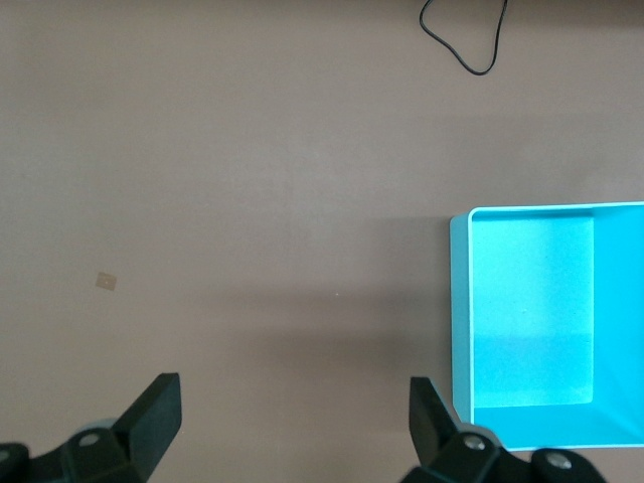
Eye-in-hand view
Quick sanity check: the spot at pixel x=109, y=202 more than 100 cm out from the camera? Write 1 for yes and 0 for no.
0

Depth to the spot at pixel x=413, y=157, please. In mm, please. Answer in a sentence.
The spot at pixel x=413, y=157 has a depth from the camera of 584 mm.

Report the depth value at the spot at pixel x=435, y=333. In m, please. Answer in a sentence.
Relative to the camera, the spot at pixel x=435, y=333 sits at a depth of 0.594 m.

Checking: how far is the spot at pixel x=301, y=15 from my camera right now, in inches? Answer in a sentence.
The distance between the lens and the spot at pixel x=301, y=15 is 22.7 in.

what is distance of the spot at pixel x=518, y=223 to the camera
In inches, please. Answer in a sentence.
Along the camera's viewing axis, the spot at pixel x=518, y=223 is 23.2 in out.

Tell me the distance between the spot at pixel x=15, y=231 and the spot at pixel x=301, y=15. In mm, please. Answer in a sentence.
The spot at pixel x=15, y=231 and the spot at pixel x=301, y=15 sit about 541 mm from each other.

